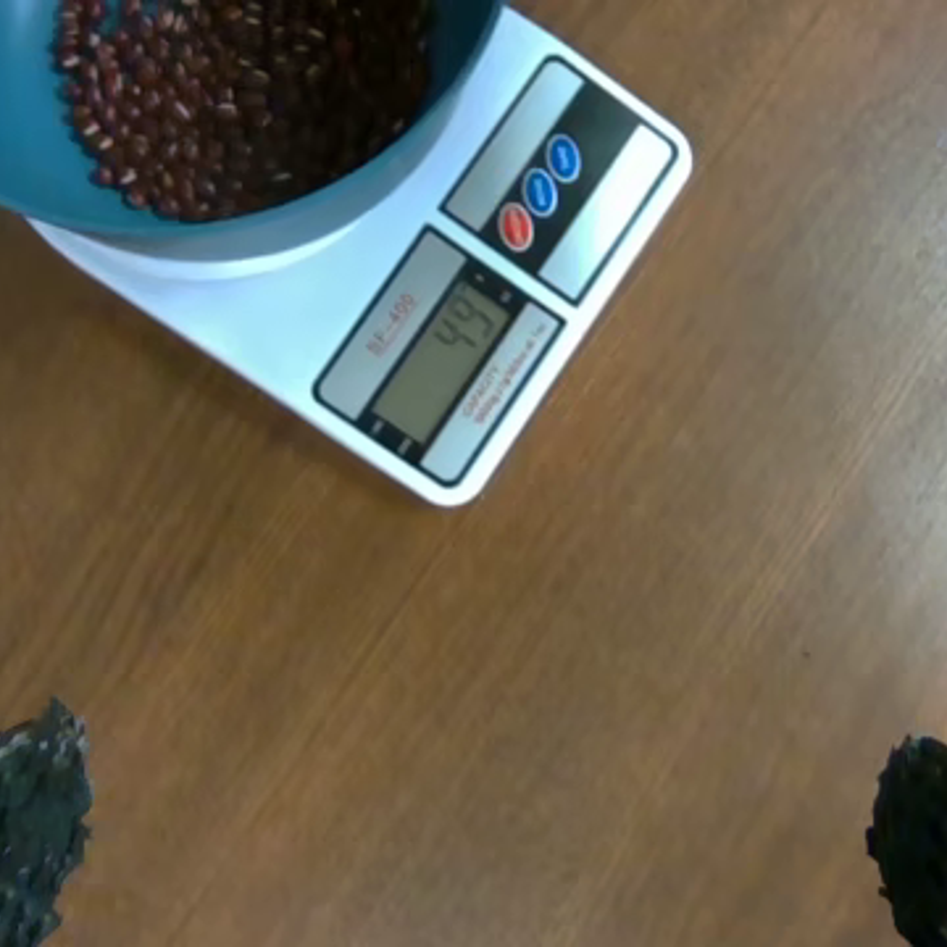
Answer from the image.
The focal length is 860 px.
the display lateral side relative to the gripper:
left
the scale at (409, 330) sideways distance from gripper:
left: 28 millimetres
forward TCP travel left to the display:
200 millimetres
